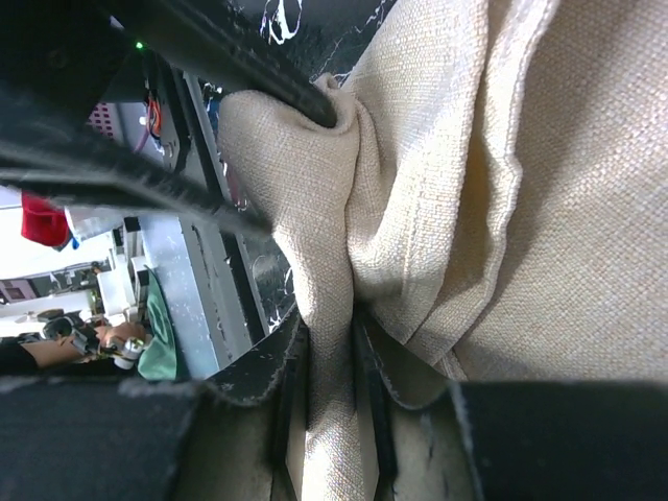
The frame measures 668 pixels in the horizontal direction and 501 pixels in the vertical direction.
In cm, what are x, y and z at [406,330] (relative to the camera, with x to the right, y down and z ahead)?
(2.0, 2.2, 11.9)

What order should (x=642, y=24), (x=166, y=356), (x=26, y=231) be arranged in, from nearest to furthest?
1. (x=642, y=24)
2. (x=26, y=231)
3. (x=166, y=356)

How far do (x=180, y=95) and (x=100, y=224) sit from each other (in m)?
0.495

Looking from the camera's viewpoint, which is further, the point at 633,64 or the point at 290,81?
the point at 290,81

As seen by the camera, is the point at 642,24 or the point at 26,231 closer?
the point at 642,24

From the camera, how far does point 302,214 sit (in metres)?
0.108

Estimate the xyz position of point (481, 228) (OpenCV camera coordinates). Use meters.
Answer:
(0.034, -0.006, 0.097)

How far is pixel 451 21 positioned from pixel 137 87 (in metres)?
0.356

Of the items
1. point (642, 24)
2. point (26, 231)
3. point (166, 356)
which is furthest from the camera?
point (166, 356)

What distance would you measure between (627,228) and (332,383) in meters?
0.083

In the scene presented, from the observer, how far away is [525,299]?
3.91 inches

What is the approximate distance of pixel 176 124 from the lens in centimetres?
33.8

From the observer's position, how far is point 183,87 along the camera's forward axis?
0.330 metres

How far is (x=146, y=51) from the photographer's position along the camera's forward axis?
0.347m

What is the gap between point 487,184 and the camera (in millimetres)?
90

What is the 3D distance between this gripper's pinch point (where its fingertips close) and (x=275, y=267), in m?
0.095

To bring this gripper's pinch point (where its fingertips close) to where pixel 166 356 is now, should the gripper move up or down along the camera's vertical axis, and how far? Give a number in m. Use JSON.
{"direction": "down", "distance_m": 0.157}

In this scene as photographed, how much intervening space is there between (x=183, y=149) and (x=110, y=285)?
30.14 inches

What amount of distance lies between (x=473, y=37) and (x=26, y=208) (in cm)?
70.4

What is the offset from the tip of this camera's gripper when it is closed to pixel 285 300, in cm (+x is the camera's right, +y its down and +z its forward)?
(-2.8, 0.6, 8.4)

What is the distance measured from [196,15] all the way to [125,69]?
308 millimetres

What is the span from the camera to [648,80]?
7.1 centimetres

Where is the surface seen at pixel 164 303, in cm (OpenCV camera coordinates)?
(-28.9, 8.0, 67.8)

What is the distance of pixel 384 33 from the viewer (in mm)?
106

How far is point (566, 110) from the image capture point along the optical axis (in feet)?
0.273

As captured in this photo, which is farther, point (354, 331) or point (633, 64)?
point (354, 331)

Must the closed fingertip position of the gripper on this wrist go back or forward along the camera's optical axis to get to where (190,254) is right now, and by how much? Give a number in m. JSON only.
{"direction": "forward", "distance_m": 0.256}
